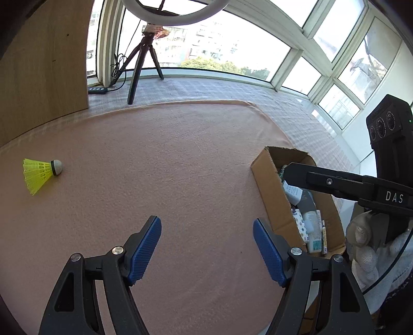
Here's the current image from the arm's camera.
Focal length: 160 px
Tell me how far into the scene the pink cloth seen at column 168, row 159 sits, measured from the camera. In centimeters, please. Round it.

~28cm.

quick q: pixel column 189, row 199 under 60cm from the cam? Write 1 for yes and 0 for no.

1

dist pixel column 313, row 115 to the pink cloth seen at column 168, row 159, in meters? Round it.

~1.10m.

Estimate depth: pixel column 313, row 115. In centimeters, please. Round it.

~89cm.

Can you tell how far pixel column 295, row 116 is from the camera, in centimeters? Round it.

~68cm.

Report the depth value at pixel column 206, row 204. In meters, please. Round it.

~0.26m.

